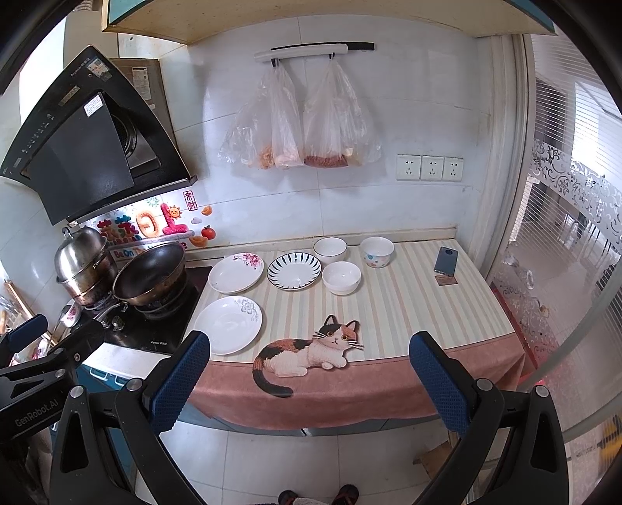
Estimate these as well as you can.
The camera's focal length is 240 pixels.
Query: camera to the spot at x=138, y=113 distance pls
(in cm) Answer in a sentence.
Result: Looking through the camera, the spot at x=138, y=113 is about 41.7 centimeters away.
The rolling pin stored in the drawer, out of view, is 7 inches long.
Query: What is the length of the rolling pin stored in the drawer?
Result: The rolling pin stored in the drawer is 7 inches long.
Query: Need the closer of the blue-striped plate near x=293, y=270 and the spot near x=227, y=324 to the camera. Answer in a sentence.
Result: When the blue-striped plate near x=293, y=270 and the spot near x=227, y=324 are compared by distance to the camera, the closer is the spot near x=227, y=324.
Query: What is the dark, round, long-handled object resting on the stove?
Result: A frying pan.
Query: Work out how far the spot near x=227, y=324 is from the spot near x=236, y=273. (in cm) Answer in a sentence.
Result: As the crow flies, the spot near x=227, y=324 to the spot near x=236, y=273 is 23.4 centimeters.
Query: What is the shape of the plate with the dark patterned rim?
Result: Round.
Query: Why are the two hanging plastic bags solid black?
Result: The two hanging plastic bags are not black; they are translucent and whitish.
